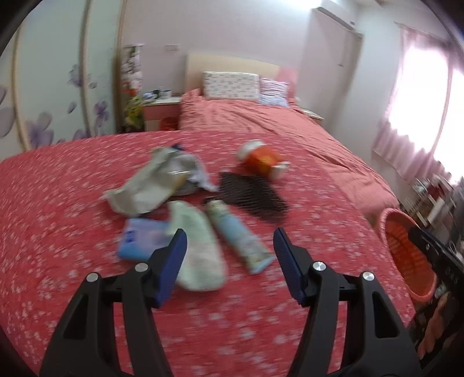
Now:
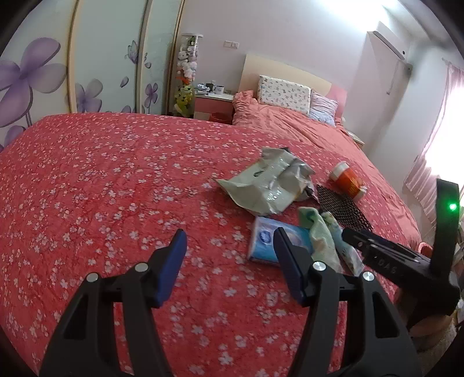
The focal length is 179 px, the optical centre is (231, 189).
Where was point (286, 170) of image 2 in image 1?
[161, 167]
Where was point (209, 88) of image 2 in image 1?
[156, 95]
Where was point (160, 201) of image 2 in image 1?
[68, 218]
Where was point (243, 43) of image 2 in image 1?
[184, 43]
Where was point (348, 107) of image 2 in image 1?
[301, 86]
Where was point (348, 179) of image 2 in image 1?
[255, 158]
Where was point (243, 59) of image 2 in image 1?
[185, 60]
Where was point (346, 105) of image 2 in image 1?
[299, 85]
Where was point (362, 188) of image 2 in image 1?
[279, 164]
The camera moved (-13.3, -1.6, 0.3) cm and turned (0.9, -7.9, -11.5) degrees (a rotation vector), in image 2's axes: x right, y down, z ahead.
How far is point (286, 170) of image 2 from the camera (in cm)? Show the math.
Same point in image 1: (161, 167)
Lens distortion: too large to triangulate
Estimated depth: about 24.0 cm
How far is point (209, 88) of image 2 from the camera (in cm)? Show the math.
Same point in image 1: (156, 95)
Lens distortion: too large to triangulate
Estimated depth: about 177.7 cm
